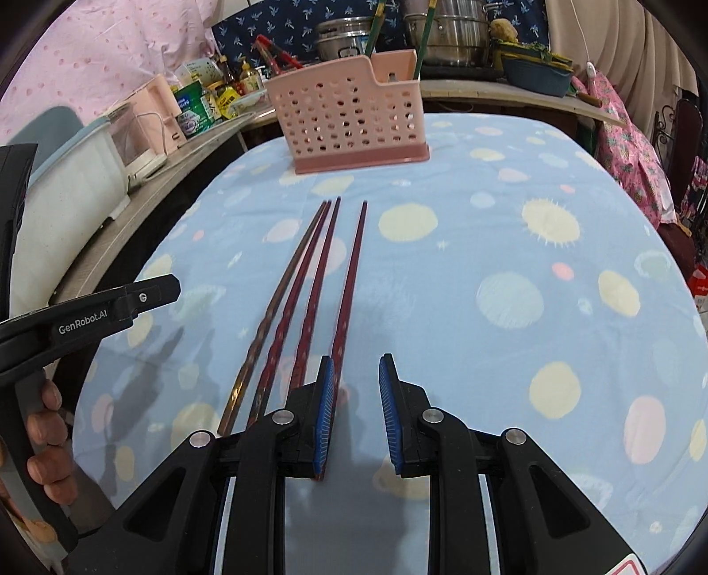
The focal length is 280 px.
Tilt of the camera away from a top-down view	42 deg
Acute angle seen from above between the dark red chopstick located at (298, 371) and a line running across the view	83 deg
